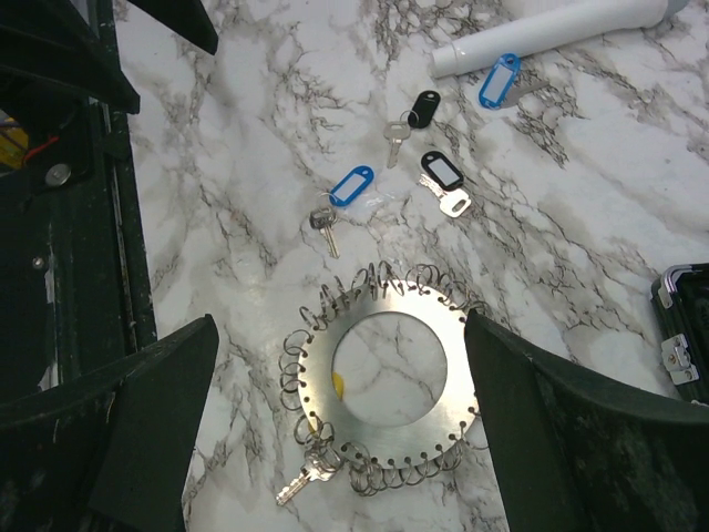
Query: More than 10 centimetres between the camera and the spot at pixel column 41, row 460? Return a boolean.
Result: False
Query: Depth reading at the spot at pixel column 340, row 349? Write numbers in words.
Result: Thirty-four centimetres
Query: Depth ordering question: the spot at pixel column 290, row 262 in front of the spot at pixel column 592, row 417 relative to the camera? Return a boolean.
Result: False
